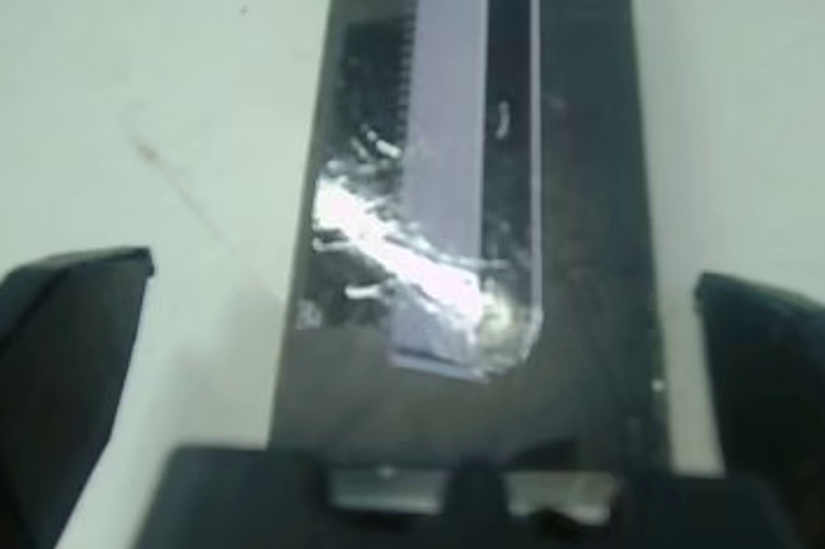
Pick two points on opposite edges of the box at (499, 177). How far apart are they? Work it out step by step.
True span: about 5.3 cm
Edges: (307, 177), (643, 177)
Apparent span = 643 - 307 = 336 px
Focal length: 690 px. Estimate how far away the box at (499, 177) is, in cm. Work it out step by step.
Depth = focal length * true span / apparent span = 690 * 5.3 / 336 = 10.9 cm
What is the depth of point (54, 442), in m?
0.086
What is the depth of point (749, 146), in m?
0.138
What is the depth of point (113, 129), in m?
0.163
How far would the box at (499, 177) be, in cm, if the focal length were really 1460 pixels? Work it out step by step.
Depth = focal length * true span / apparent span = 1460 * 5.3 / 336 = 23.0 cm
